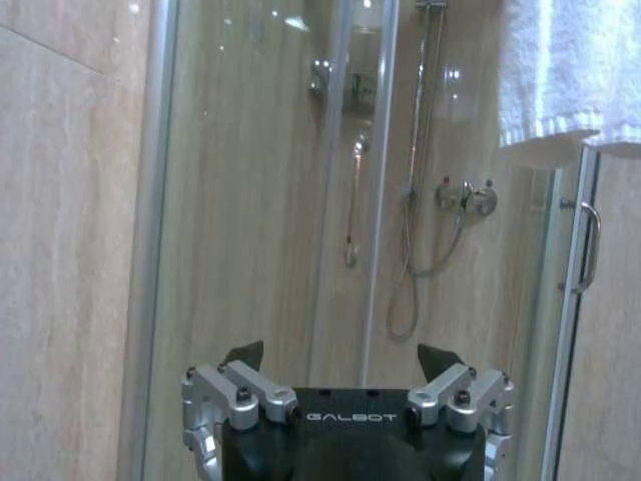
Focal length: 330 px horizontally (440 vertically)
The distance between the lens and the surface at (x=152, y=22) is 60 centimetres.
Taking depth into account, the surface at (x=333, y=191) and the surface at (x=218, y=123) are 24 centimetres apart.
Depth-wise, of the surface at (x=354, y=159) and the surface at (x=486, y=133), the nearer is the surface at (x=354, y=159).
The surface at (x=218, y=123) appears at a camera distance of 58 centimetres.
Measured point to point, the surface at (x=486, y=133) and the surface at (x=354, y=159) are 88 centimetres apart.
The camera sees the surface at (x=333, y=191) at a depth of 50 centimetres.
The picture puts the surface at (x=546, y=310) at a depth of 99 centimetres.
